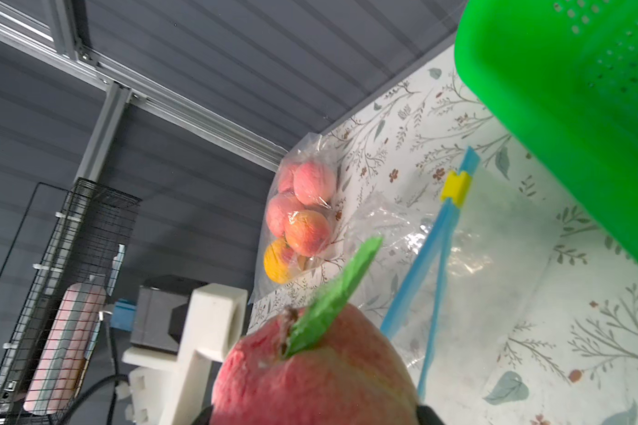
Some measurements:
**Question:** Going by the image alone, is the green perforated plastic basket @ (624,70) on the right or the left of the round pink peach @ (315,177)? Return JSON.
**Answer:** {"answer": "right"}

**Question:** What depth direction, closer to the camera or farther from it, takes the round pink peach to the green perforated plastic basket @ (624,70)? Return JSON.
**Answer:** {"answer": "closer"}

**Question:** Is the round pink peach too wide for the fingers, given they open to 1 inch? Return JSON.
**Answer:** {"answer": true}

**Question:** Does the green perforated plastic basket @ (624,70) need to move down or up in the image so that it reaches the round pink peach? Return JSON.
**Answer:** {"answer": "down"}

